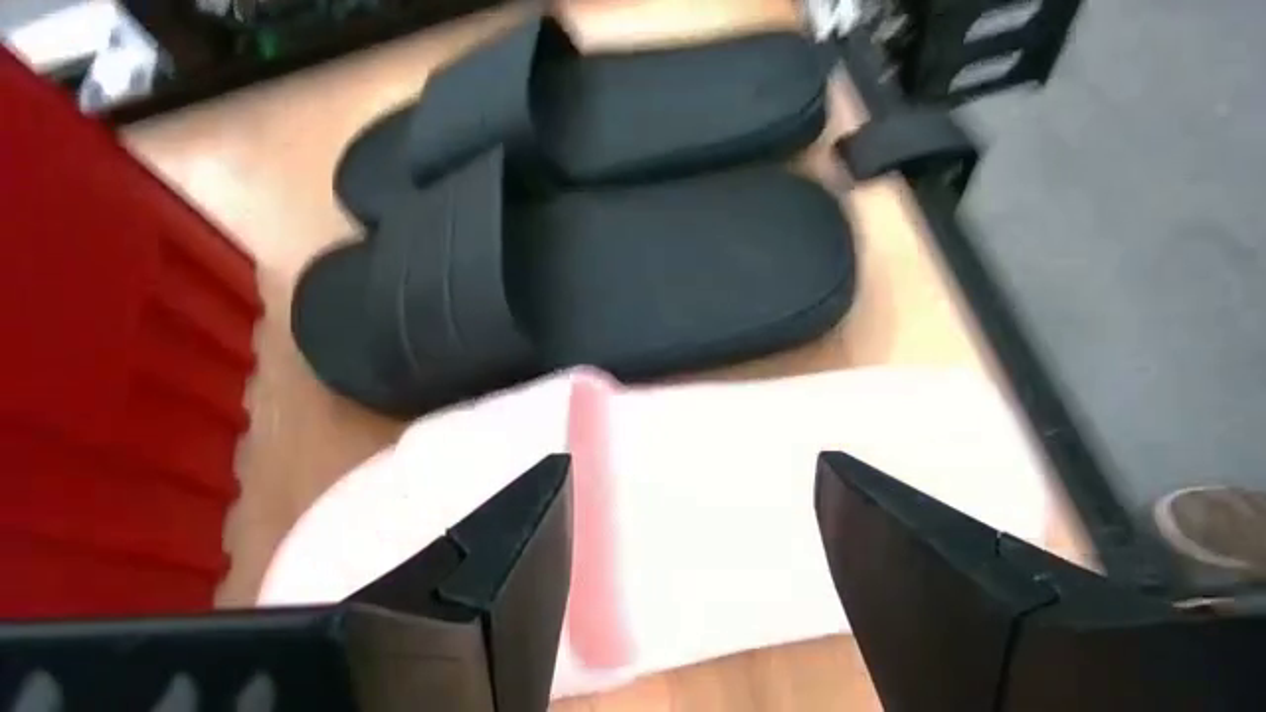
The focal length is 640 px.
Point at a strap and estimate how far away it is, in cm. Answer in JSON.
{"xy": [438, 309], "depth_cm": 25.2}
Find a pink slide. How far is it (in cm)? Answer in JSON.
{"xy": [701, 576], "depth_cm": 19.2}
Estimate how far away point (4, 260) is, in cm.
19.8
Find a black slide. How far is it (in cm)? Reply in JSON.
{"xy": [683, 275], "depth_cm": 25.2}
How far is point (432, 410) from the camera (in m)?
0.271
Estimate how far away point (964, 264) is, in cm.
26.3
